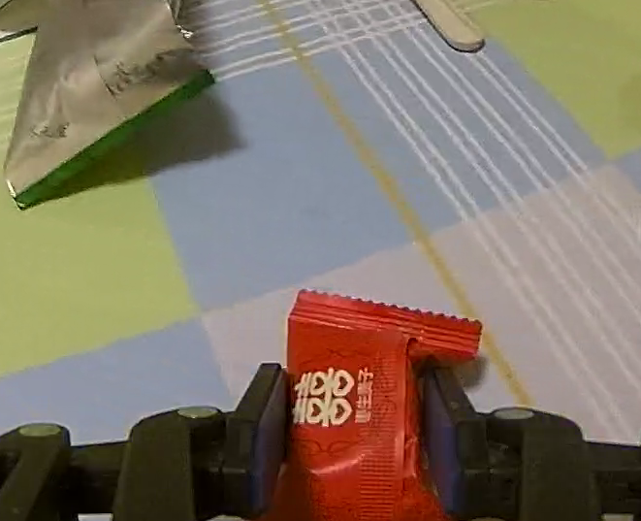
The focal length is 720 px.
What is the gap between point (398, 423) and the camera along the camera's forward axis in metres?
0.14

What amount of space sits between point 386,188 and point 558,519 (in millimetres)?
165

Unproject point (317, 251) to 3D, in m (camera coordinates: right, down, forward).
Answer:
(-0.001, -0.003, 0.217)

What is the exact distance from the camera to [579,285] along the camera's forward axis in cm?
20.5

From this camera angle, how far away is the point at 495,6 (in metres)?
0.29

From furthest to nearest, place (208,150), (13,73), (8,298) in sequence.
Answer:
1. (13,73)
2. (208,150)
3. (8,298)

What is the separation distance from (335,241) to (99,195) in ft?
0.27

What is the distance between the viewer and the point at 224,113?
25.5 cm

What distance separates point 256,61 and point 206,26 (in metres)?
0.03

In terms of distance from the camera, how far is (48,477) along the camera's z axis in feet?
0.28

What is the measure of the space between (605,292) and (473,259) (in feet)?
0.14

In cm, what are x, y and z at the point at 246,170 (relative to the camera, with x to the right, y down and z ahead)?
(-2.5, -3.0, 23.9)

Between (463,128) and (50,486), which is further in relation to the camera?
(463,128)

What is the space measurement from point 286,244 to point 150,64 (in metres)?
0.07

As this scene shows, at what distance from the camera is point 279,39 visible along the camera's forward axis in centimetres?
28.0

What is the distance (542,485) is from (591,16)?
10.12 inches

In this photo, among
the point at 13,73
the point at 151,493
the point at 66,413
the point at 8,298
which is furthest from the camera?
the point at 13,73

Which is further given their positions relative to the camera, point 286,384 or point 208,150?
point 208,150

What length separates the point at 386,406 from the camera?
5.71 inches

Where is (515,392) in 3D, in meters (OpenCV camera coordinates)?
(0.052, 0.036, 0.187)

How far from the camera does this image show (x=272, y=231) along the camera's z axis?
0.22 meters

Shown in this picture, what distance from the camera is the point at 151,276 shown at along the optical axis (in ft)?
0.70

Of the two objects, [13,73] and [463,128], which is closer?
[463,128]
